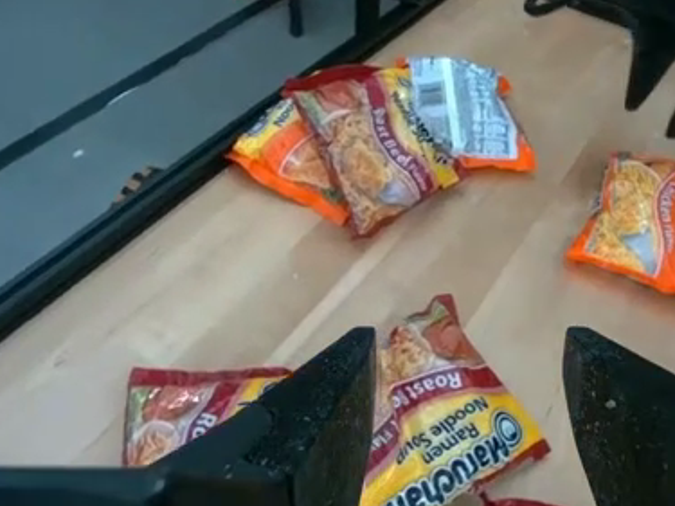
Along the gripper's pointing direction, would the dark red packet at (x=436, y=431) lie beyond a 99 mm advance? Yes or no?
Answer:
yes
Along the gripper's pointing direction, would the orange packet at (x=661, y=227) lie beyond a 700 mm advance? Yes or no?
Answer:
no
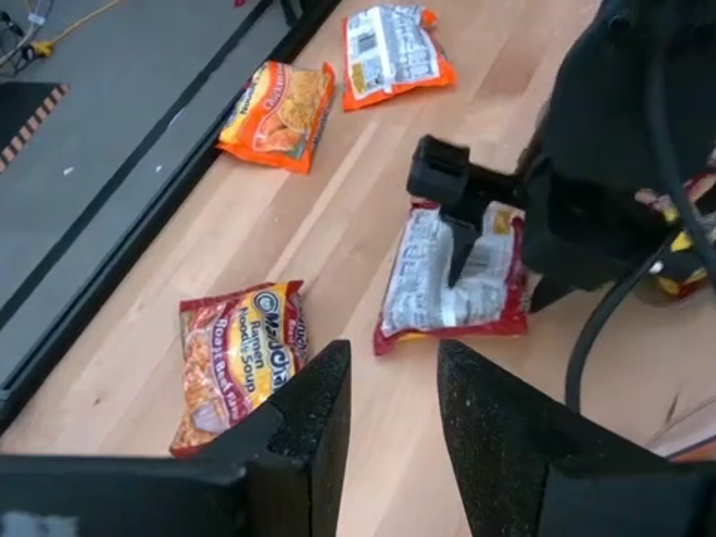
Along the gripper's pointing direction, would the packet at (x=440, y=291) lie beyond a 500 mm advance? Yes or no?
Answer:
no
